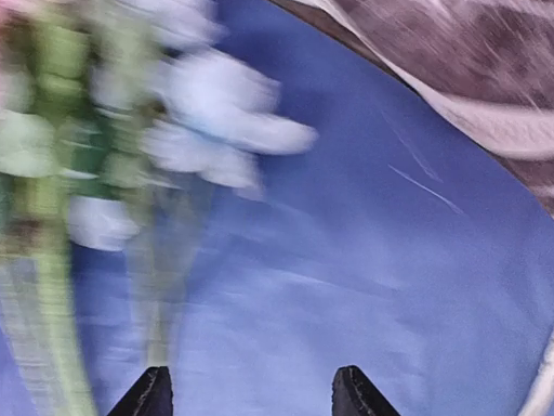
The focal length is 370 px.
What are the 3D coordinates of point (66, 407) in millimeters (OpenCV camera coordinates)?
(-150, 147, 212)

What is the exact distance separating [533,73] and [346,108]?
11.7 centimetres

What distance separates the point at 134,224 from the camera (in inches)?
7.70

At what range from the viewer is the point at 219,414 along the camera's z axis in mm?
193

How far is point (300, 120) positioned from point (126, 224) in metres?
0.110

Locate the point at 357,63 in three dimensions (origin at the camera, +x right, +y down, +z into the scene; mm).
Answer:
(44, -77, 187)

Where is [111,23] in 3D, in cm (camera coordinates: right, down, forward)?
(-8.1, -9.1, 15.5)

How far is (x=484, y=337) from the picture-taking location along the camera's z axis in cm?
17.0

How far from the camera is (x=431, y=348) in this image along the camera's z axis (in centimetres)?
17.5

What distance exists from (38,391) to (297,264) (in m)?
0.221

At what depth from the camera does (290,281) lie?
0.190 m

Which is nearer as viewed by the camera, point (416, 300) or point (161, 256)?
point (416, 300)

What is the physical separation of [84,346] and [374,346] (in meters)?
0.180

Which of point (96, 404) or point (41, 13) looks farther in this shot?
point (96, 404)

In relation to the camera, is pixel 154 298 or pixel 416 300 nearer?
pixel 416 300

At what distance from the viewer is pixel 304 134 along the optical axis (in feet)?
0.627

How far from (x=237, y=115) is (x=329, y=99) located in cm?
5.2

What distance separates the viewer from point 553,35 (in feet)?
0.545

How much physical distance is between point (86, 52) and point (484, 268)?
23.1cm

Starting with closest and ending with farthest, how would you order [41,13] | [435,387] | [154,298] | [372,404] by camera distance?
[372,404] → [41,13] → [435,387] → [154,298]

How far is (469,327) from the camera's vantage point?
17.2 cm

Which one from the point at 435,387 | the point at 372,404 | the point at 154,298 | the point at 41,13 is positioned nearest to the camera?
the point at 372,404

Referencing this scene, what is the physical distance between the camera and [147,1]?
0.520 feet
